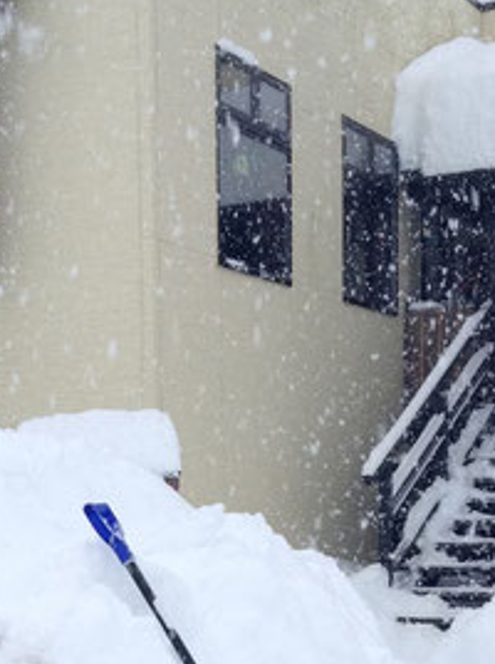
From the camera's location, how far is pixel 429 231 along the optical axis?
13980 millimetres

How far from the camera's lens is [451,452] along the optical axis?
12069 mm

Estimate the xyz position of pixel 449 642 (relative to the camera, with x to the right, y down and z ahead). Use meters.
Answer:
(1.40, 2.14, 8.73)

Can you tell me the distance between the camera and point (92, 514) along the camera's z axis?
4828 mm

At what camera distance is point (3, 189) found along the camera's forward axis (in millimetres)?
10036

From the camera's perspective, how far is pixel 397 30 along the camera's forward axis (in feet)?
45.3

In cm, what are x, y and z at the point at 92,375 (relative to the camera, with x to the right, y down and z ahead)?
(-116, 32, 955)

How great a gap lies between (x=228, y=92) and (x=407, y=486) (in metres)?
3.57

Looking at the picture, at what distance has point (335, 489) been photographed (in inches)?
463

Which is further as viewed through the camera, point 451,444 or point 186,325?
point 451,444

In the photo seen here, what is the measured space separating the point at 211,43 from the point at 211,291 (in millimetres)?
1947

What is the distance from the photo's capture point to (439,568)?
1051 centimetres

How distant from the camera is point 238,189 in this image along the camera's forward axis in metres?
11.0

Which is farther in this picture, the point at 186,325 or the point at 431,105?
the point at 431,105

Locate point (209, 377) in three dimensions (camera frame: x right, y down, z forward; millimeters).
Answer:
(-296, 354, 9919)

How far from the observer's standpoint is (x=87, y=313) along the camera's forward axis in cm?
959

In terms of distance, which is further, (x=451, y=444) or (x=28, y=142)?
(x=451, y=444)

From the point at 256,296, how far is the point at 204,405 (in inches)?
52.0

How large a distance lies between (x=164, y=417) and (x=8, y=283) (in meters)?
1.76

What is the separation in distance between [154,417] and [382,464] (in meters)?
2.46

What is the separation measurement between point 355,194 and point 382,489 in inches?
130
